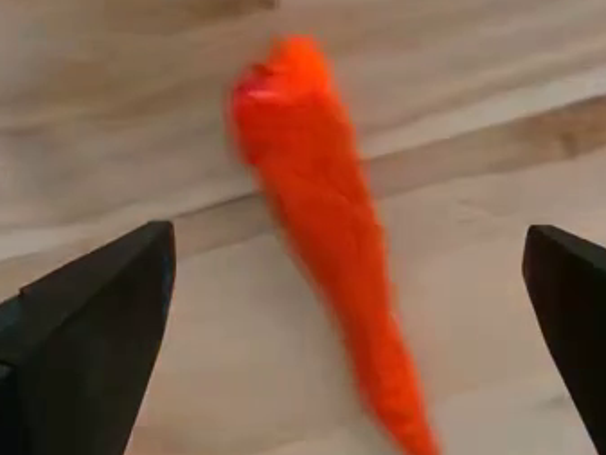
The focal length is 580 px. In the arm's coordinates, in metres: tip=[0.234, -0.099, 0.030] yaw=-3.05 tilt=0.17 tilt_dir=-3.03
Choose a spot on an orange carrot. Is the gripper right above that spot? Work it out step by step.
Orange carrot: pixel (292, 124)
Going straight down, the gripper lands at: (325, 174)
Error right in the image ≈ -0.009 m
Error up in the image ≈ 0.014 m
Image right, in the arm's axes = (cos(yaw), sin(yaw)) = (cos(-3.05), sin(-3.05)) = (-0.996, -0.091)
Image up, in the arm's axes = (-sin(yaw), cos(yaw)) = (0.091, -0.996)
Move = error right · image right + error up · image up = -0.009 · (-0.996, -0.091) + 0.014 · (0.091, -0.996) = (0.010, -0.013) m
New position = tip + move = (0.234, -0.099) + (0.010, -0.013) = (0.244, -0.112) m
Distance to move = √(0.010² + (-0.013)²) = 0.016 m
Lined up (within 0.02 m)? 0.016 < 0.02, so yes
